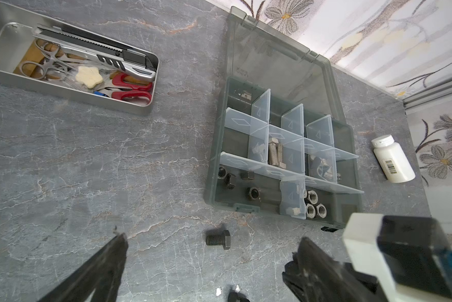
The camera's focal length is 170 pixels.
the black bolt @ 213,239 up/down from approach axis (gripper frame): Down by 130 millimetres.
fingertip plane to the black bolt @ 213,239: 98 millimetres.
